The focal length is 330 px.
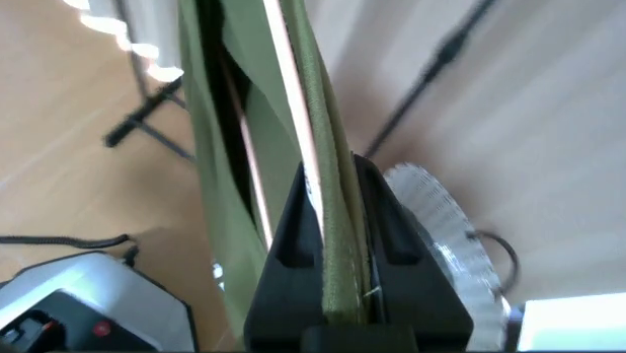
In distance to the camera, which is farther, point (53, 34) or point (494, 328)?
point (53, 34)

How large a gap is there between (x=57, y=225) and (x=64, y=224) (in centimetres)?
2.0

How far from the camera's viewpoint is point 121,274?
2.506 feet

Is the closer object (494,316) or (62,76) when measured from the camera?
(494,316)

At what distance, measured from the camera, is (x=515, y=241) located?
83.4cm

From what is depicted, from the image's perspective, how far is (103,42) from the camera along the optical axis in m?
1.24

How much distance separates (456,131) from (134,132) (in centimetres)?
104.5

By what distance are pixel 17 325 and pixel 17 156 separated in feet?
2.08

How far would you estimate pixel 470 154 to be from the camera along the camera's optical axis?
908 millimetres

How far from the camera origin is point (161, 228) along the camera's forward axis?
3.510 feet

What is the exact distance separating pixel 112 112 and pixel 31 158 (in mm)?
284

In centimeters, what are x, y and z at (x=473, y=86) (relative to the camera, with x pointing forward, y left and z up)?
(75.5, -36.6, 20.4)

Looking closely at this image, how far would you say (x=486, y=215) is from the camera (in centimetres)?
83.6

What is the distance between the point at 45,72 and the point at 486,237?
152.2cm

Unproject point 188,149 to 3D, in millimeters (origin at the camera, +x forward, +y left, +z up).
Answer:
(1163, 437, 94)

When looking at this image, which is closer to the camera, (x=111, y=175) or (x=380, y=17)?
(x=380, y=17)

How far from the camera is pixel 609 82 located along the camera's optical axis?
2.068ft

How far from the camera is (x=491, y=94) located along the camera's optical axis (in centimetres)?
74.9

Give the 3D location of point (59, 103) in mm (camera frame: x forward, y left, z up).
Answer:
(1132, 877, 251)

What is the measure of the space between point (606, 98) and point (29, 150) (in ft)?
5.12

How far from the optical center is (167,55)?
45.33 inches
